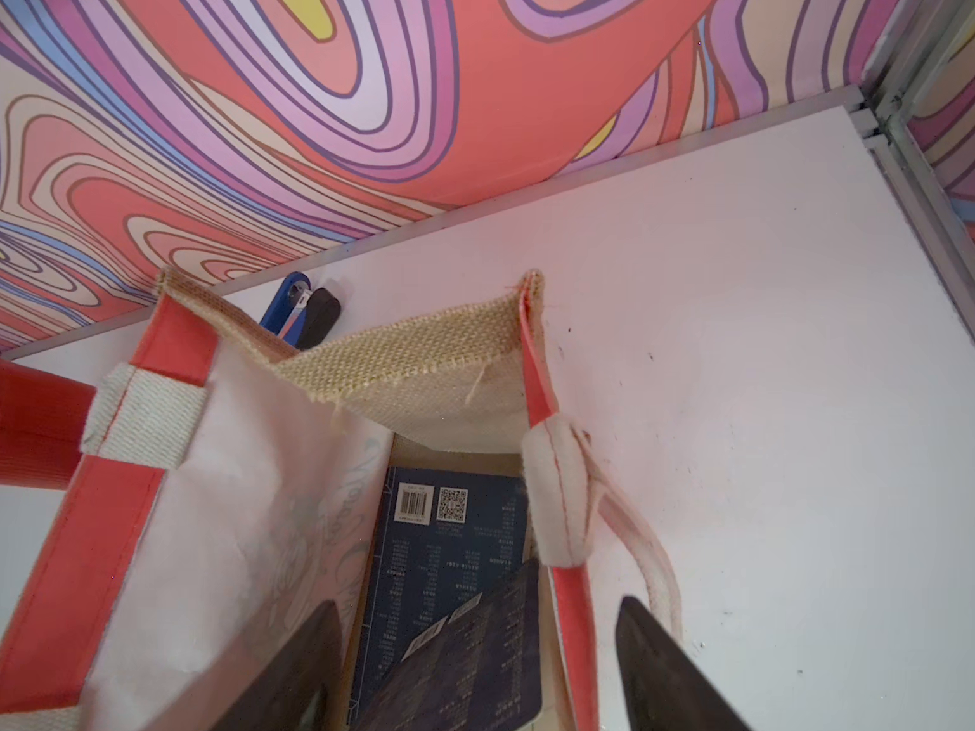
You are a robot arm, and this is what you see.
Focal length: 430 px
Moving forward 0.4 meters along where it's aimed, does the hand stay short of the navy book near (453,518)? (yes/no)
no
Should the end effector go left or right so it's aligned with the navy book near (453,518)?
left
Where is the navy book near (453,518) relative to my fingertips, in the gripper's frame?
left 0.026 meters, down 0.168 meters, forward 0.208 meters
